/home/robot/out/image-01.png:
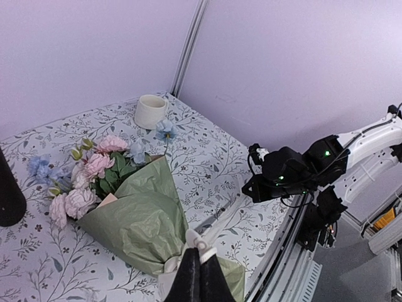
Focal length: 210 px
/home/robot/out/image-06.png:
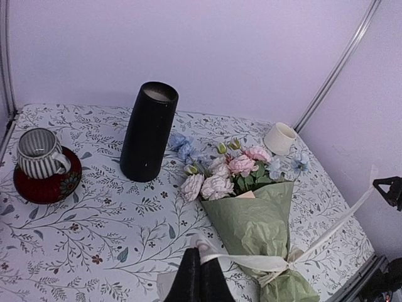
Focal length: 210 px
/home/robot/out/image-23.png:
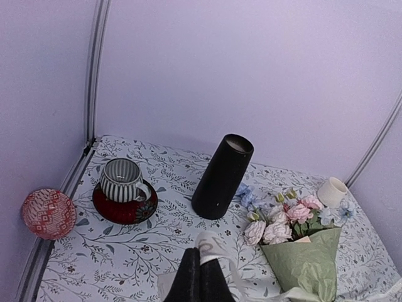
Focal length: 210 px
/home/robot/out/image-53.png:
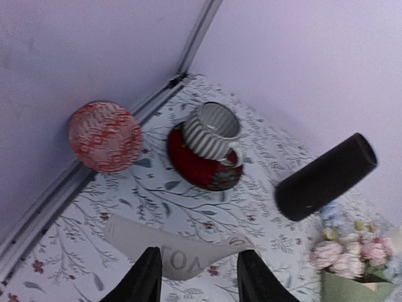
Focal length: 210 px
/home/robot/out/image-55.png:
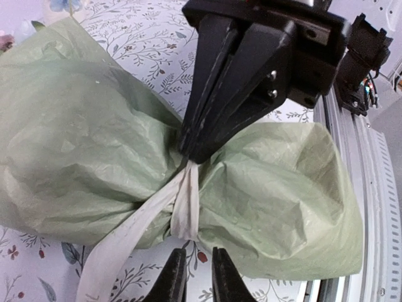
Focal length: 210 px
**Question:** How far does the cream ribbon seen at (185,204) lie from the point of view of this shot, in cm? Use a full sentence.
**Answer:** The camera's distance to the cream ribbon seen at (185,204) comes out to 11.8cm.

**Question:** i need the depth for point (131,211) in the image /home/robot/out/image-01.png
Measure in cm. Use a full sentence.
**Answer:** Point (131,211) in the image /home/robot/out/image-01.png is at a depth of 34.9cm.

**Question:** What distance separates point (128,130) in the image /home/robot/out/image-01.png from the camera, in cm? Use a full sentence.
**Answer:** Point (128,130) in the image /home/robot/out/image-01.png appears at a camera distance of 66.0cm.

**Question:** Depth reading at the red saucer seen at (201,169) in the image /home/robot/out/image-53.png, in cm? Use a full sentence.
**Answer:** Measured from the camera, the red saucer seen at (201,169) in the image /home/robot/out/image-53.png is 38.2cm away.

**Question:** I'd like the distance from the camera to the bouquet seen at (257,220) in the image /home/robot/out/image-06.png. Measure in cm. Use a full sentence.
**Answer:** The bouquet seen at (257,220) in the image /home/robot/out/image-06.png is at a depth of 39.4cm.

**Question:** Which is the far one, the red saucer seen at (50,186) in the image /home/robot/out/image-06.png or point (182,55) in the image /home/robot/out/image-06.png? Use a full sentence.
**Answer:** Between the red saucer seen at (50,186) in the image /home/robot/out/image-06.png and point (182,55) in the image /home/robot/out/image-06.png, the object deeper in the scene is point (182,55) in the image /home/robot/out/image-06.png.

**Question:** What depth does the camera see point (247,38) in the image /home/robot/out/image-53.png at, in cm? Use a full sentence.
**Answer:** Point (247,38) in the image /home/robot/out/image-53.png appears at a camera distance of 48.5cm.

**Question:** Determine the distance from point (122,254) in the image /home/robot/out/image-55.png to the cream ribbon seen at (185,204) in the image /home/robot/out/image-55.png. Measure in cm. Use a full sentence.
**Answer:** Measured point to point, point (122,254) in the image /home/robot/out/image-55.png and the cream ribbon seen at (185,204) in the image /home/robot/out/image-55.png are 4.5cm apart.

